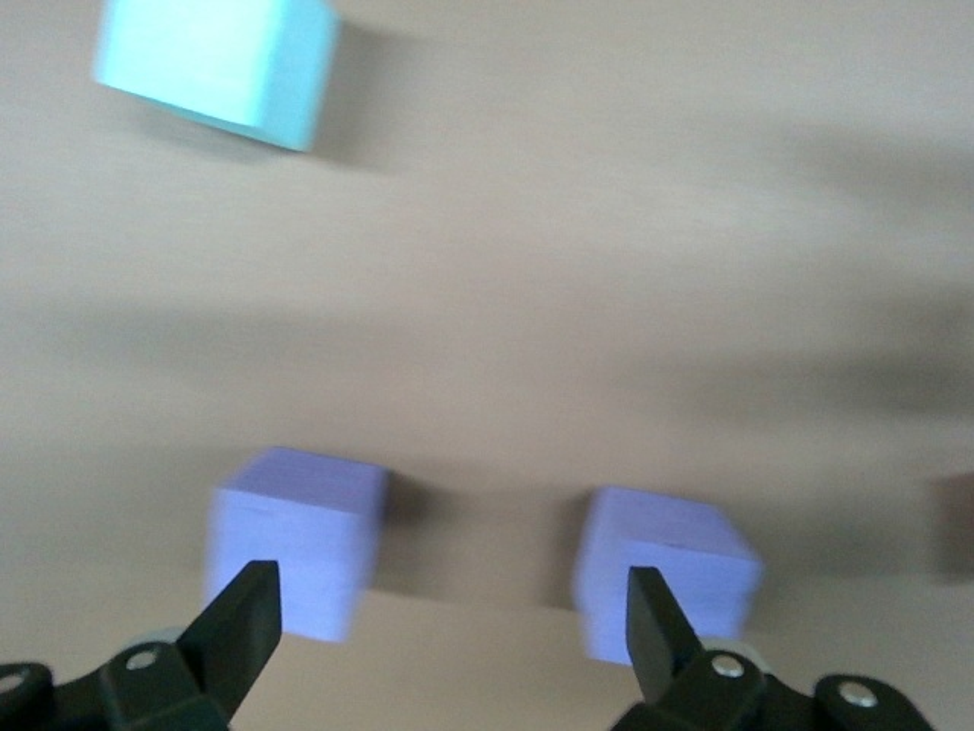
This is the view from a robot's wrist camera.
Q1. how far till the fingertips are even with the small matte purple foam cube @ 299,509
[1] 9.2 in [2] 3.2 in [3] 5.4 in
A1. [2] 3.2 in

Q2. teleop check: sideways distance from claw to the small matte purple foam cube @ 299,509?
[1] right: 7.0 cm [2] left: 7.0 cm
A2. [2] left: 7.0 cm

